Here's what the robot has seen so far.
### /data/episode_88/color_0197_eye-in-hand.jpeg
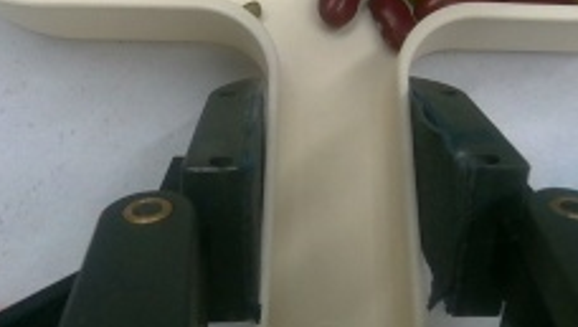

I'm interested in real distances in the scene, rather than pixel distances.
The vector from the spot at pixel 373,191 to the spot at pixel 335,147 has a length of 1.1 centimeters.
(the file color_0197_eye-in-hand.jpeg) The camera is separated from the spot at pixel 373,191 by 10.5 centimeters.
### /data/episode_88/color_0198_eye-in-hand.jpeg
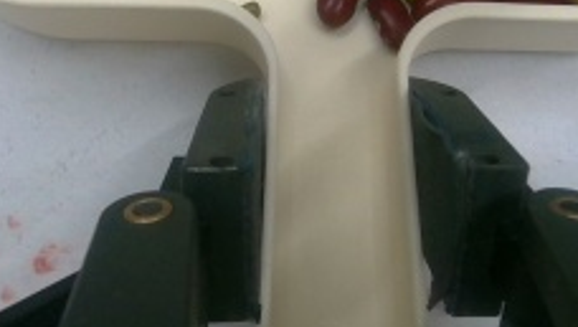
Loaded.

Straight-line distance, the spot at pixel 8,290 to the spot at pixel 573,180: 11.8 centimeters.
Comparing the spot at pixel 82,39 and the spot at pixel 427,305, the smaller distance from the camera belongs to the spot at pixel 427,305.
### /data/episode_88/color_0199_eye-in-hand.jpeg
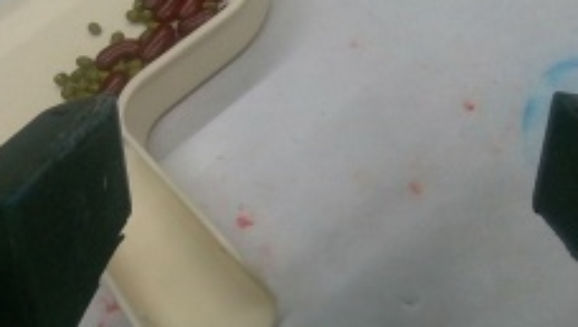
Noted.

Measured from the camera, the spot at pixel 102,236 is 9.2 centimeters away.
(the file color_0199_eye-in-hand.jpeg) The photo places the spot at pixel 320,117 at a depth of 16.0 centimeters.
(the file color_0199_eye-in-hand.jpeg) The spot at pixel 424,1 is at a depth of 17.3 centimeters.
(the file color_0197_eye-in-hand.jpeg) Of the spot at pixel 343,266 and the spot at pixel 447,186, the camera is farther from the spot at pixel 343,266.
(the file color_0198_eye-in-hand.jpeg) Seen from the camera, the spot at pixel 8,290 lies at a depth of 11.0 centimeters.
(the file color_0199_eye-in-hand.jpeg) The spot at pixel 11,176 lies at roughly 7.4 centimeters from the camera.
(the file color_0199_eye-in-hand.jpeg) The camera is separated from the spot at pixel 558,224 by 9.6 centimeters.
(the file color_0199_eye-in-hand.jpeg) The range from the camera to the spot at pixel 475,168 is 14.1 centimeters.
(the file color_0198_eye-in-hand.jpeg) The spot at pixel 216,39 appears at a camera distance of 10.5 centimeters.
